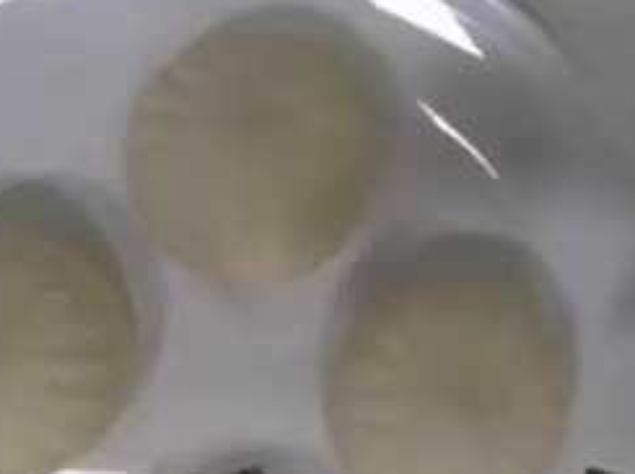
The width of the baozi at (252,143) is 8.7 centimetres.
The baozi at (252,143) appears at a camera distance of 28.3 centimetres.
